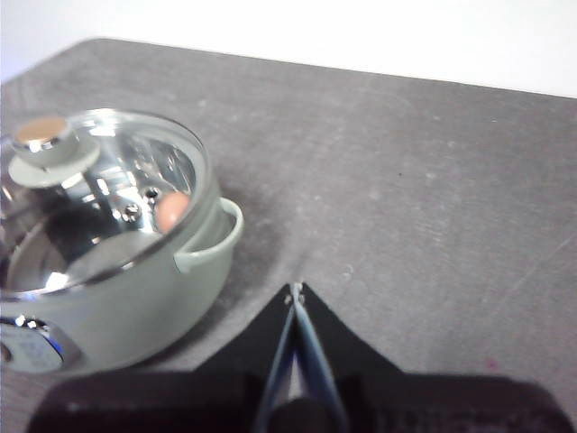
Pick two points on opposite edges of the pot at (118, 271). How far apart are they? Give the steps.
Real span ≈ 24.7 cm
Edges: (122, 111), (122, 365)
Apparent span = 365 − 111 = 254 px
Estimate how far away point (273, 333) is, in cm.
9.4
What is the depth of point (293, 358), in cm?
12.3
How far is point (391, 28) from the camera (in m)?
0.712
